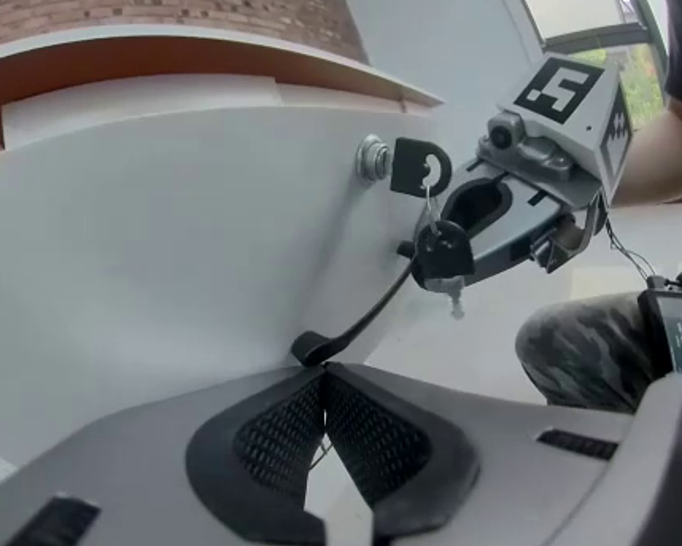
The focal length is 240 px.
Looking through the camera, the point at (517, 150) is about 14.4 centimeters away.
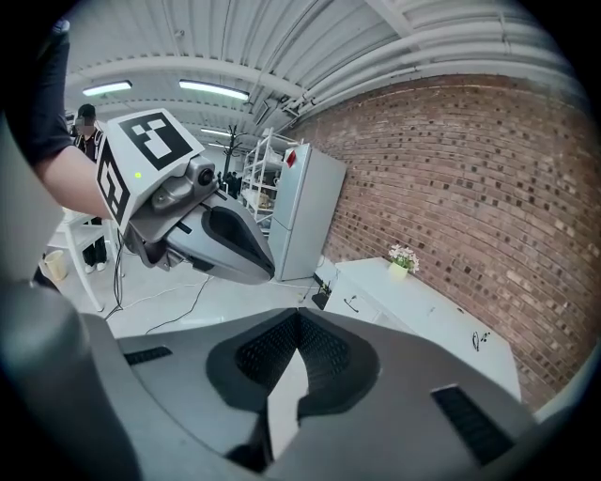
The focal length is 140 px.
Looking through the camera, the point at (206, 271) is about 11.6 centimeters away.
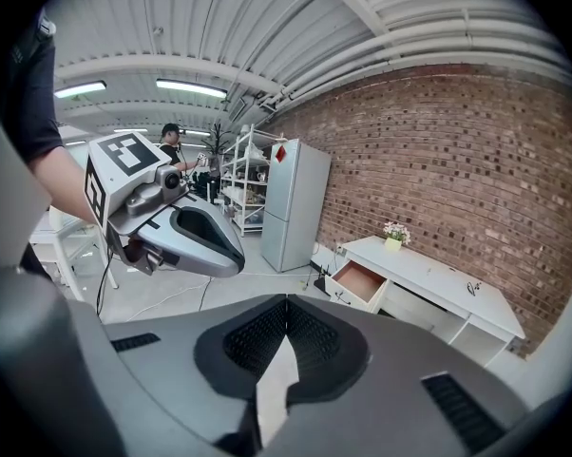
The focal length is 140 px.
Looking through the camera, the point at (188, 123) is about 383.9 centimeters away.
